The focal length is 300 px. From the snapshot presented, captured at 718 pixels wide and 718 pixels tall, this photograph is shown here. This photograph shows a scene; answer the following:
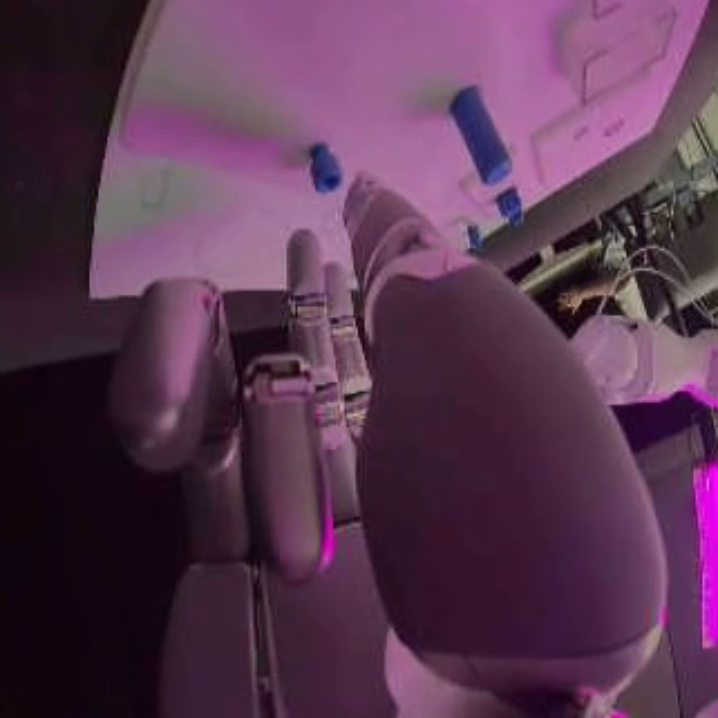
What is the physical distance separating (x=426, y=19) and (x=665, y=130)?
1.371ft

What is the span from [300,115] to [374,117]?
0.125ft

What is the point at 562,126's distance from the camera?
0.16 m

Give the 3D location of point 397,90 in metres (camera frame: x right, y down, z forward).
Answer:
(0.014, -0.101, 0.117)

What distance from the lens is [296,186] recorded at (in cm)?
15.7

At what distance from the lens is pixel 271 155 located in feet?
0.42

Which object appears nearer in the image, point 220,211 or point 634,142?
point 220,211

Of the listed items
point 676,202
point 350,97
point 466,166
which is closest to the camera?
point 350,97

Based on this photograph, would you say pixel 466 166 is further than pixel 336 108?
Yes

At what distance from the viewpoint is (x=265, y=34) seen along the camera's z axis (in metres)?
0.08

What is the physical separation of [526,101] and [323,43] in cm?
13.8

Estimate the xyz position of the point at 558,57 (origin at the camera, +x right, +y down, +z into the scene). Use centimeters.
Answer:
(10.6, -13.8, 10.8)

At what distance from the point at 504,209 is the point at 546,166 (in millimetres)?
57

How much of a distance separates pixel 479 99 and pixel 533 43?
43mm

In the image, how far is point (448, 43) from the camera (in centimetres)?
9.8

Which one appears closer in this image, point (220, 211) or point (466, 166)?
point (220, 211)

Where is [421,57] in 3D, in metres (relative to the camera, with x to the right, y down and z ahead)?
(0.023, -0.106, 0.103)

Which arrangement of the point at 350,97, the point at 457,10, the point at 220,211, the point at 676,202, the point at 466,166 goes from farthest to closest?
the point at 676,202 → the point at 466,166 → the point at 220,211 → the point at 350,97 → the point at 457,10

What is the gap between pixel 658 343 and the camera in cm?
29.8

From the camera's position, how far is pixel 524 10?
0.273 ft

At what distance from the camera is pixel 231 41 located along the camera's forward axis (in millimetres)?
74

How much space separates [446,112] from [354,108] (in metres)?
0.06

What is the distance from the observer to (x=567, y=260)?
1.33 m
